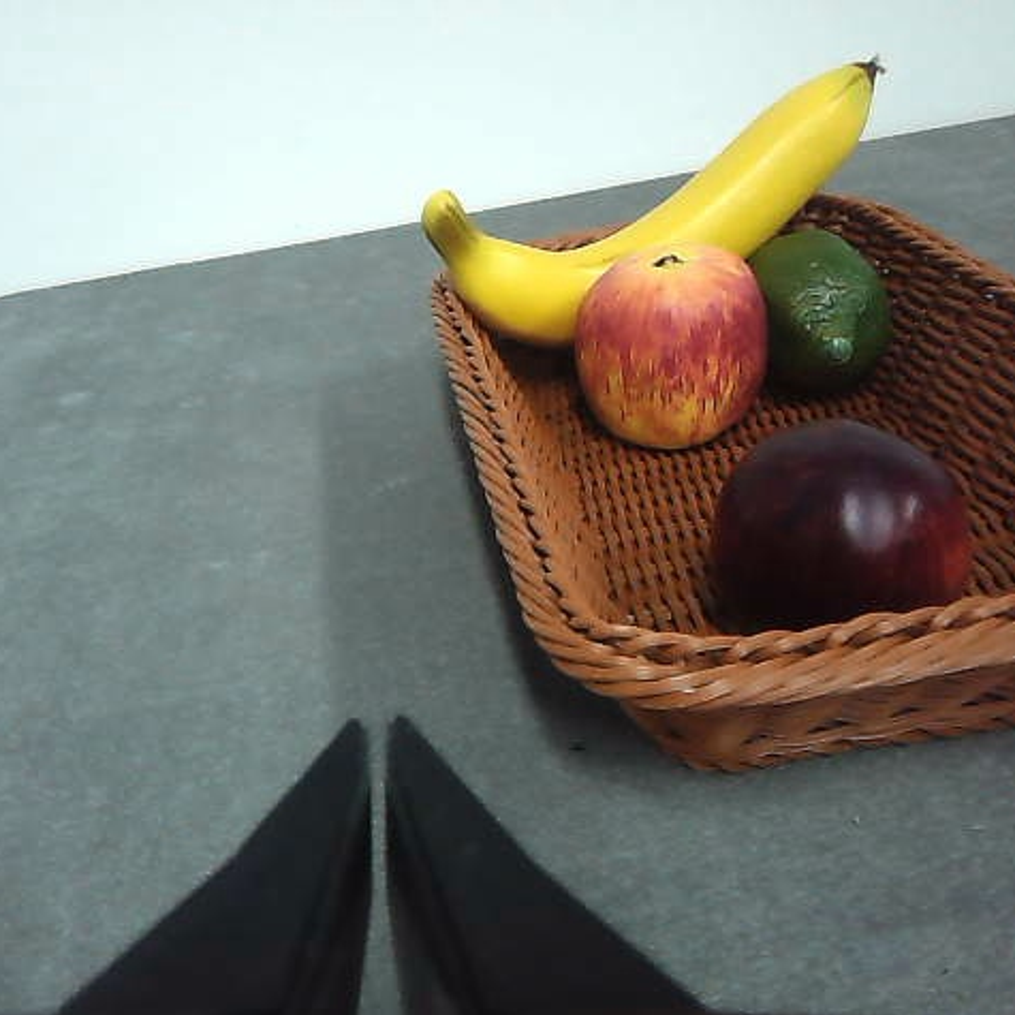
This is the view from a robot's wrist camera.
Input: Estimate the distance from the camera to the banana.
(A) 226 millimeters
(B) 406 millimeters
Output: (B)
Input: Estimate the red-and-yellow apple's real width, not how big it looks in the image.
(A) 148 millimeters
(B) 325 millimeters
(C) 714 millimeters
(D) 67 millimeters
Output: (D)
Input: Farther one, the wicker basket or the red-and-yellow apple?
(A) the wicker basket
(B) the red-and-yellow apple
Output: (B)
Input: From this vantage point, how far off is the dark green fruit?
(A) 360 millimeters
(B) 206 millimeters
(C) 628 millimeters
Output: (A)
